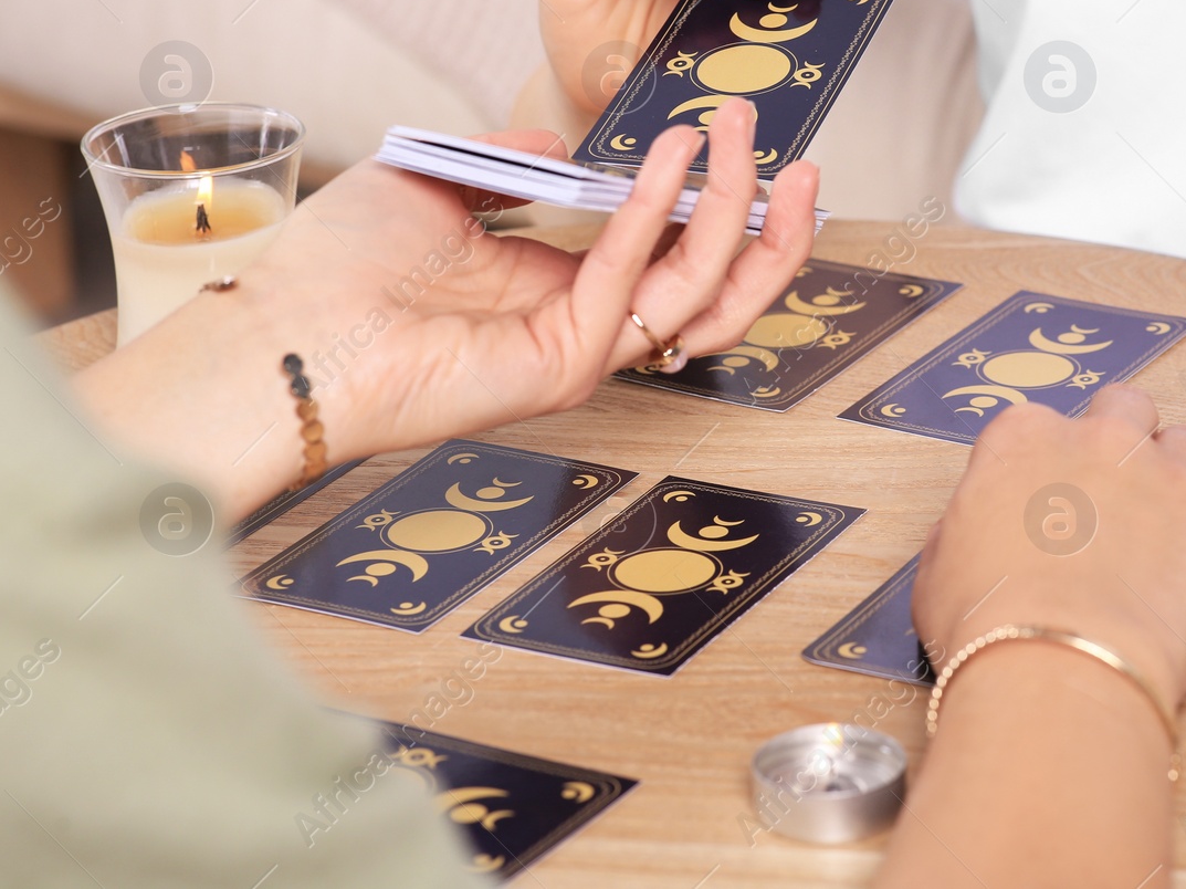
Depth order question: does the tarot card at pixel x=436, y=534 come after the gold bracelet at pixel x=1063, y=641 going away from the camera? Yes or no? Yes
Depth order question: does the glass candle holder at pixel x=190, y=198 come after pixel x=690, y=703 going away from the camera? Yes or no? Yes
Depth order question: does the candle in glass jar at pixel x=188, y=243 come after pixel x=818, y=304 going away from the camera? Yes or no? No
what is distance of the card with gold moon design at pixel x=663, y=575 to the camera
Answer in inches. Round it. About 29 in from the camera.
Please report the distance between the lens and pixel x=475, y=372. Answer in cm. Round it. I'd estimate 77 cm.
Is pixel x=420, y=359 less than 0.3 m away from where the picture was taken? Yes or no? No
